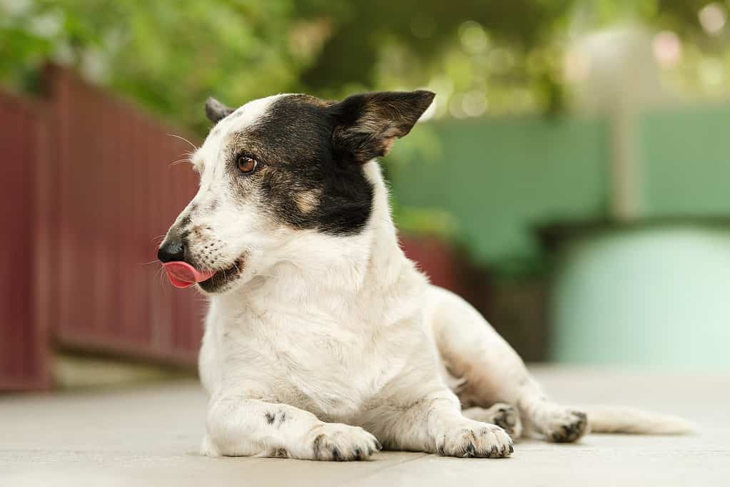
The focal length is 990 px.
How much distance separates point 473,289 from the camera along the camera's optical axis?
650 inches

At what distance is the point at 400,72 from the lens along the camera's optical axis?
15805mm

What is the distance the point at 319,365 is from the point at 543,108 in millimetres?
13896

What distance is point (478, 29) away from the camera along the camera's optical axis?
1598cm

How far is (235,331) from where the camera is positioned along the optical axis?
3123mm

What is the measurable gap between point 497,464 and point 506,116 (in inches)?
559

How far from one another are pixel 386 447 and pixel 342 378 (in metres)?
0.35

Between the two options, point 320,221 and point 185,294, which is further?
point 185,294

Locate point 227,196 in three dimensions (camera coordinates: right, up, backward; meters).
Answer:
(-0.43, 0.15, -3.10)

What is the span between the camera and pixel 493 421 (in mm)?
3557

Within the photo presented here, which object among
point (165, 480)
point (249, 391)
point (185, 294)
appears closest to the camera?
point (165, 480)

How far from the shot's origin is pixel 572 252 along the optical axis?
14.0 meters

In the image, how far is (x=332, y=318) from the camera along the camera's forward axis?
309cm

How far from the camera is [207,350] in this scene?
3.57 m

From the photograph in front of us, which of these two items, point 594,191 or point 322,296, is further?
point 594,191

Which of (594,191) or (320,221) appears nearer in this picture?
(320,221)

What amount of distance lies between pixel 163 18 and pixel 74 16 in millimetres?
1142

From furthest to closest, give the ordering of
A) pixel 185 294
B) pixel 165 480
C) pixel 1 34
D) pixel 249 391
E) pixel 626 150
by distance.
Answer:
1. pixel 626 150
2. pixel 185 294
3. pixel 1 34
4. pixel 249 391
5. pixel 165 480

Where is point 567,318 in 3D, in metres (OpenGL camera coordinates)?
(2.88, -1.06, -14.05)

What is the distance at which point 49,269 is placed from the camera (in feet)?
23.7

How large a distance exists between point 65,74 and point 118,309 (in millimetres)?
1954

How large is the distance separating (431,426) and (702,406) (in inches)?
115

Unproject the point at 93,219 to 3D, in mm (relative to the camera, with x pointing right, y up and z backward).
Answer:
(-2148, 186, -7824)
